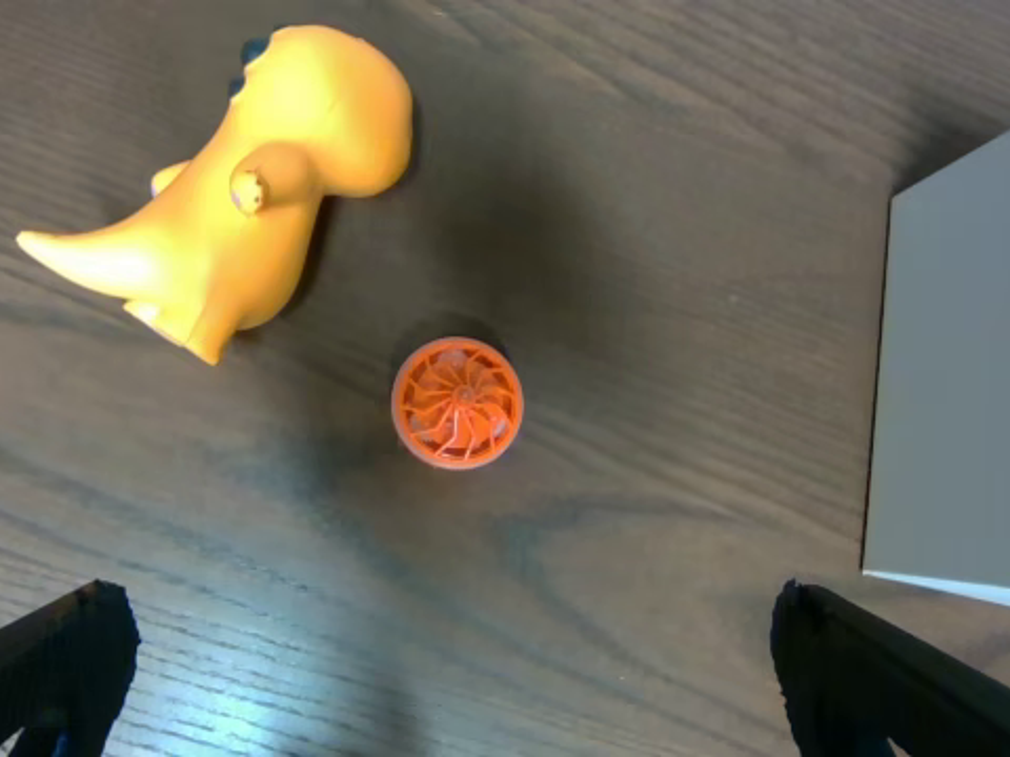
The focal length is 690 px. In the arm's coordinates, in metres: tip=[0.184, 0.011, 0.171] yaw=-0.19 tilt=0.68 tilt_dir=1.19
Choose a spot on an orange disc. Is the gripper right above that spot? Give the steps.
Orange disc: at (457, 402)
Where the gripper would land: (376, 555)
Offset right in the picture ~ 0.028 m
Offset up in the picture ~ 0.058 m
Picture right, in the arm's axes = (cos(yaw), sin(yaw)) = (cos(-0.19), sin(-0.19)) = (0.982, -0.189)
Picture up, in the arm's axes = (-sin(yaw), cos(yaw)) = (0.189, 0.982)
Move = offset right * picture right + offset up * picture up = 0.028 * (0.982, -0.189) + 0.058 * (0.189, 0.982) = (0.038, 0.052) m
Target = tip + move = (0.184, 0.011) + (0.038, 0.052) = (0.222, 0.063) m
Distance to move = sqrt(0.038**2 + 0.052**2) = 0.064 m
Lined up (within 0.02 m)? 0.064 >= 0.02, so no
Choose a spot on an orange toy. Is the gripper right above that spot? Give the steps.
Orange toy: at (200, 259)
Where the gripper would land: (376, 555)
Offset right in the picture ~ -0.063 m
Offset up in the picture ~ 0.099 m
Picture right, in the arm's axes = (cos(yaw), sin(yaw)) = (cos(-0.19), sin(-0.19)) = (0.982, -0.189)
Picture up, in the arm's axes = (-sin(yaw), cos(yaw)) = (0.189, 0.982)
Move = offset right * picture right + offset up * picture up = -0.063 * (0.982, -0.189) + 0.099 * (0.189, 0.982) = (-0.043, 0.109) m
Target = tip + move = (0.184, 0.011) + (-0.043, 0.109) = (0.141, 0.120) m
Distance to move = sqrt((-0.043)**2 + 0.109**2) = 0.117 m
Lined up (within 0.02 m)? 0.117 >= 0.02, so no
